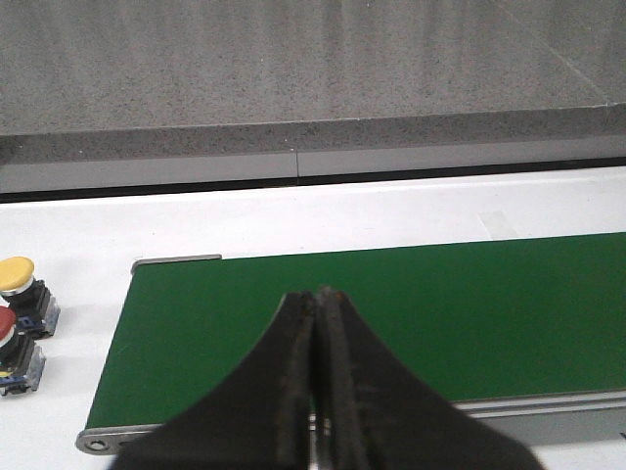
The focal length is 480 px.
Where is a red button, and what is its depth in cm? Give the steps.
Location: (7, 317)
Edge pixels: (7, 307), (7, 335)
Size in pixels = 335 - 307 = 28 px
Actual size ≈ 2.3 cm
Distance = focal length × actual size / size in pixels = 480 × 2.3 / 28 = 39.4 cm
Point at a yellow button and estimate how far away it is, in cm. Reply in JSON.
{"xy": [16, 269], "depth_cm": 41.8}
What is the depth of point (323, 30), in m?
0.791
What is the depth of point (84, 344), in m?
0.448
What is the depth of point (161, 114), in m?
0.584
